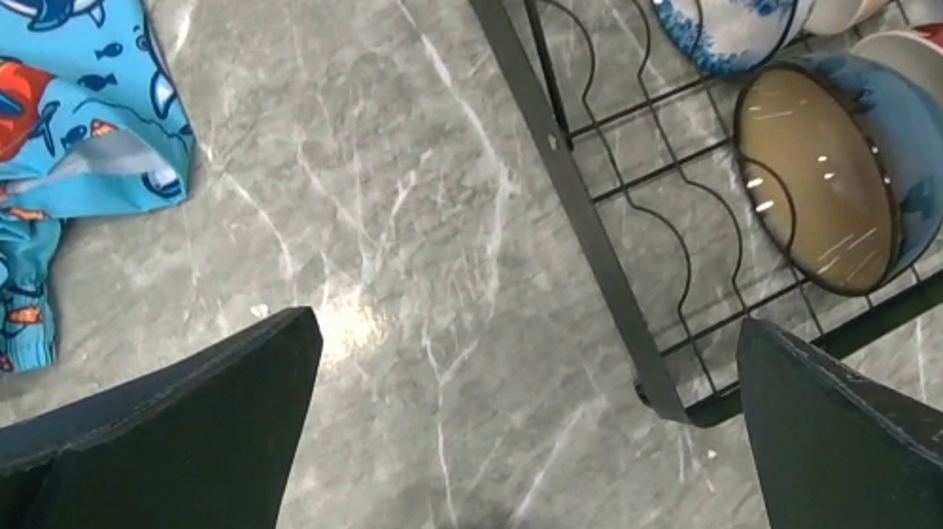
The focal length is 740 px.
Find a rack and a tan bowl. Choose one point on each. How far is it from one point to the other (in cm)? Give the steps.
Rack: pixel (582, 85), depth: about 42.6 cm
Tan bowl: pixel (817, 186), depth: about 39.7 cm
Gap in the image plane: about 13.9 cm
Depth gap = 42.6 - 39.7 = 2.9 cm
Straight-line distance = sqrt(gap in the image plane^2 + depth gap^2) = sqrt(13.9^2 + 2.9^2) = 14.2 cm
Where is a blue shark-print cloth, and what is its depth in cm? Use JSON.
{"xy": [70, 116], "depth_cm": 33.5}
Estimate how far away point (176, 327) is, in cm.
37.3
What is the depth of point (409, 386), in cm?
39.0
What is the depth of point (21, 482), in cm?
6.8
